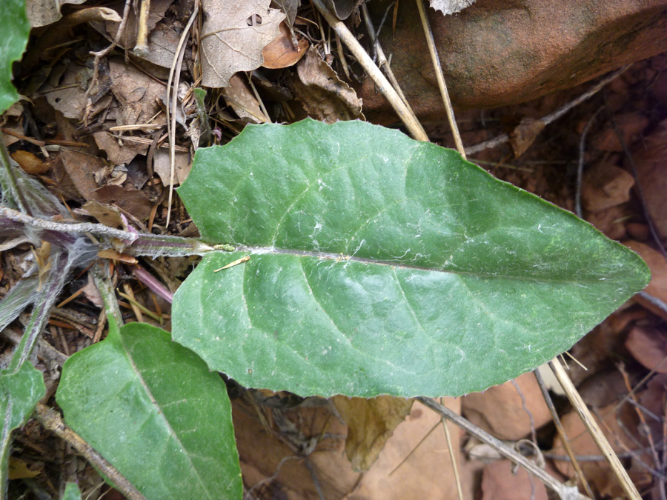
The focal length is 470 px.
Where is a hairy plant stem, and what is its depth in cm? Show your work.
Pixel: (41, 309)
Edges: (15, 371), (65, 254)
Apparent size = √((65 − 15)² + (371 − 254)²) = 127 px
Real size ≈ 3.3 cm
Distance = focal length × real size / apparent size = 470 × 3.3 / 127 = 12.2 cm
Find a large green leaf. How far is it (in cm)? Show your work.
Pixel: (384, 264)
Edges: (202, 235), (636, 290)
Apparent size = √((636 − 202)² + (290 − 235)²) = 437 px
Real size ≈ 10.1 cm
Distance = focal length × real size / apparent size = 470 × 10.1 / 437 = 10.9 cm
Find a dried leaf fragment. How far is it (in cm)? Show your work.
Pixel: (370, 425)
Edges: (350, 461), (387, 395)
Apparent size = √((387 − 350)² + (461 − 395)²) = 76 px
Real size ≈ 2.5 cm
Distance = focal length × real size / apparent size = 470 × 2.5 / 76 = 15.5 cm
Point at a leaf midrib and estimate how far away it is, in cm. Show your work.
Pixel: (401, 266)
Edges: (214, 251), (605, 278)
Apparent size = √((605 − 214)² + (278 − 251)²) = 392 px
Real size ≈ 10.0 cm
Distance = focal length × real size / apparent size = 470 × 10.0 / 392 = 12.0 cm
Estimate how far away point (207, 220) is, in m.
0.122
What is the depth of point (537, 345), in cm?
10.4
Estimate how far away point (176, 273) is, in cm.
13.9
